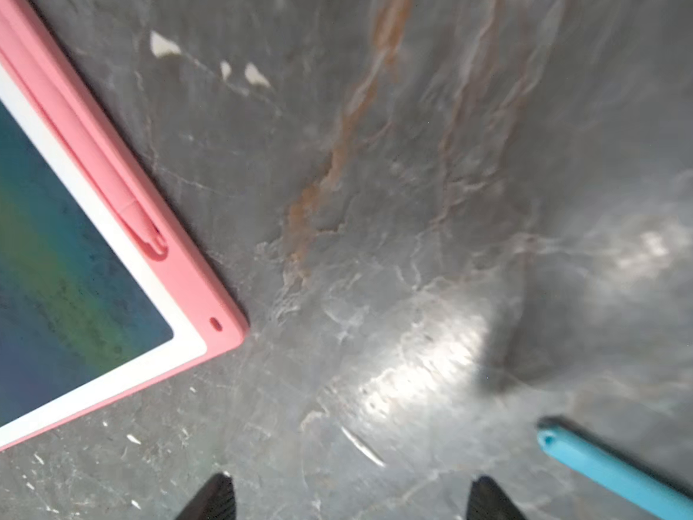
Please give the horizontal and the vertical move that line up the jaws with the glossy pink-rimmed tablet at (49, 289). 0.113 m left and 0.018 m up
